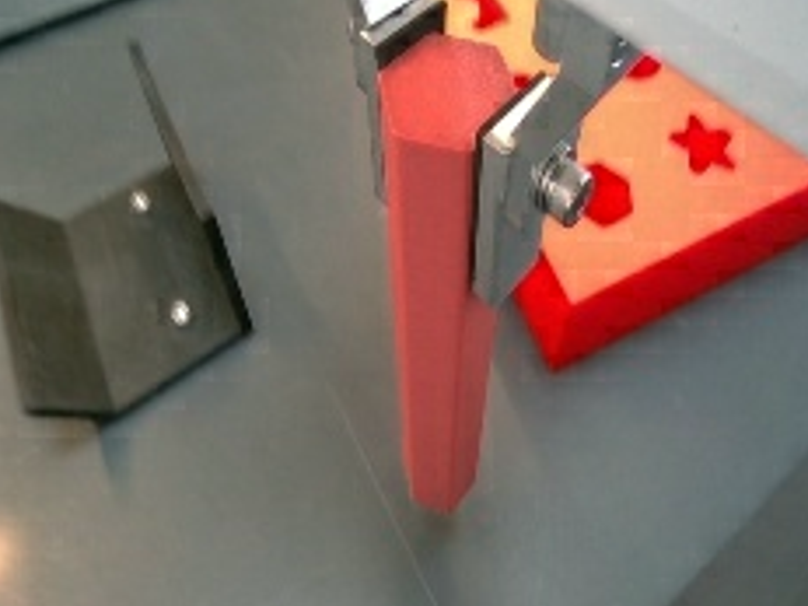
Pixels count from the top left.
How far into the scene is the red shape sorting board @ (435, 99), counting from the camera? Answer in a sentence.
The range from the camera to the red shape sorting board @ (435, 99) is 128mm.

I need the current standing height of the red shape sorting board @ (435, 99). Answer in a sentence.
The red shape sorting board @ (435, 99) stands 179mm high.

